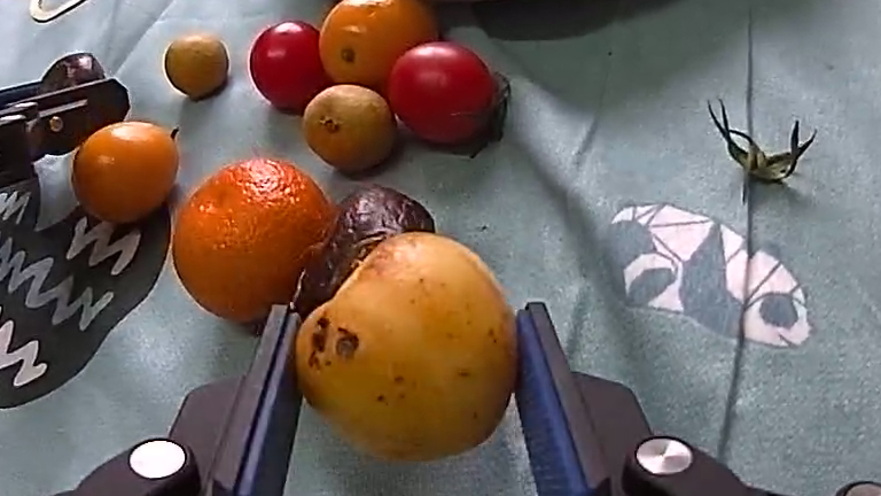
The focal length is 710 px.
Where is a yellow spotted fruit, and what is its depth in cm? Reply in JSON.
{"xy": [407, 346], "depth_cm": 10.0}
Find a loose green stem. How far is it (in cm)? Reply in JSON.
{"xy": [766, 169], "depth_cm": 15.5}
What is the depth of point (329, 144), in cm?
20.5
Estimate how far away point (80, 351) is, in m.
0.202
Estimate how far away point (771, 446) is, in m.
0.113
